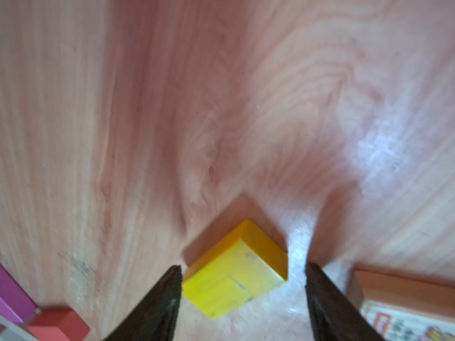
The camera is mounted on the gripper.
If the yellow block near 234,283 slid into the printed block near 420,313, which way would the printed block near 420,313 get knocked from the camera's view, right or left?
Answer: Right.
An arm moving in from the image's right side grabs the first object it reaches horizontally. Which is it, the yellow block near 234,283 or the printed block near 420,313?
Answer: The printed block.
